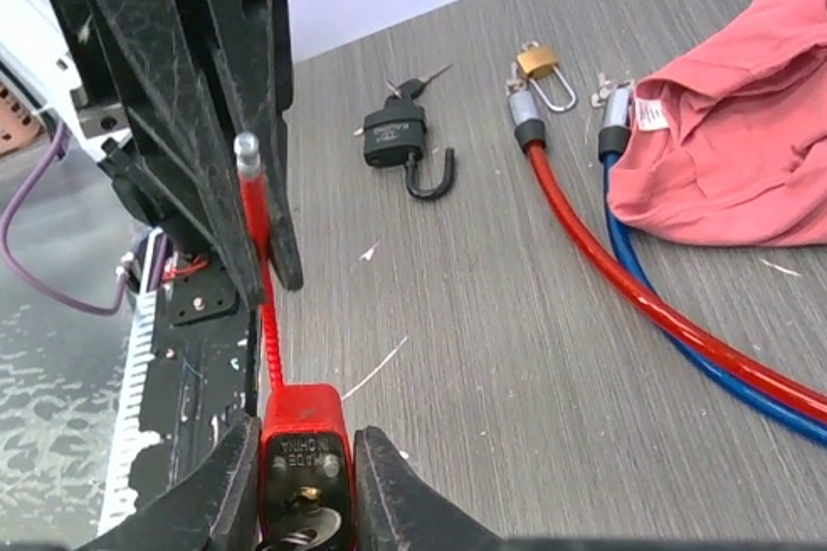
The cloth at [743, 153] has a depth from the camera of 45.9 cm.
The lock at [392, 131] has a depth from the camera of 59.3 cm.
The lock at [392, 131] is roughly 5.7 cm across.
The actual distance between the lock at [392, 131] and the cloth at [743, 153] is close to 27.5 cm.
